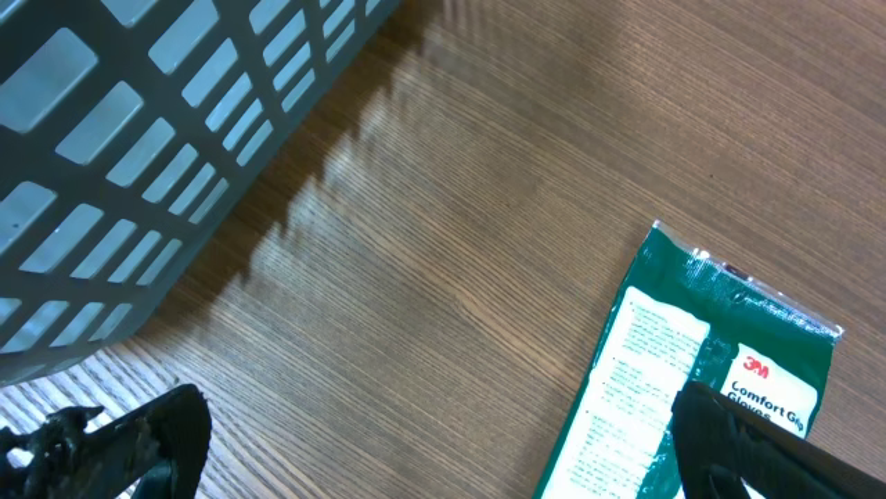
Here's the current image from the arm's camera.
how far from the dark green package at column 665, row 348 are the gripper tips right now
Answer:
It's 21.1 cm.
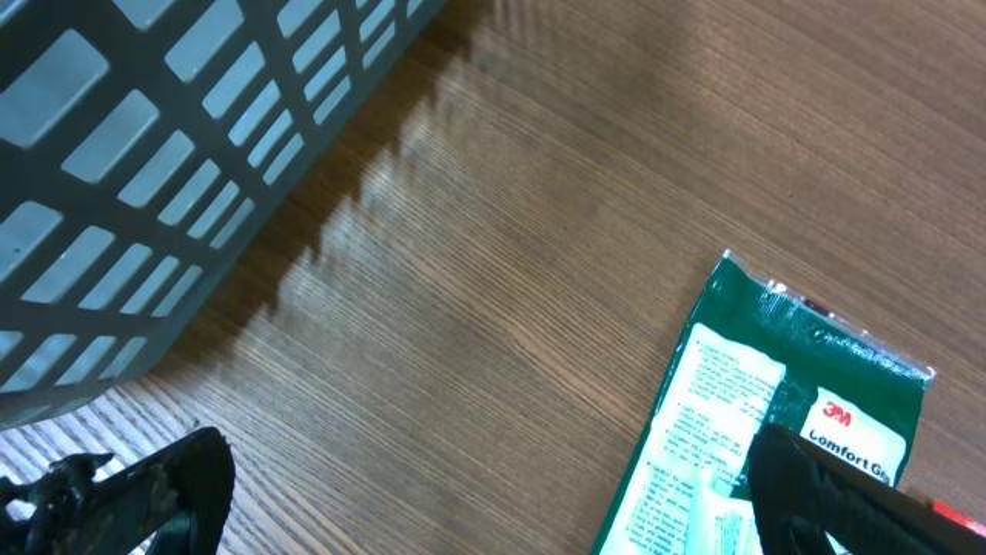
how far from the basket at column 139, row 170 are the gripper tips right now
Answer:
It's 13.6 cm.
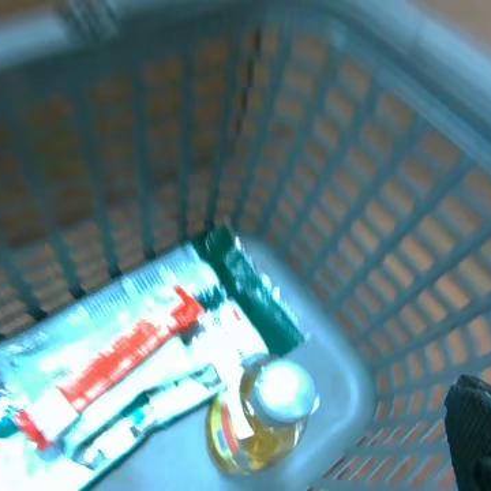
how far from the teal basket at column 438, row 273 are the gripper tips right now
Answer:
It's 24.0 cm.
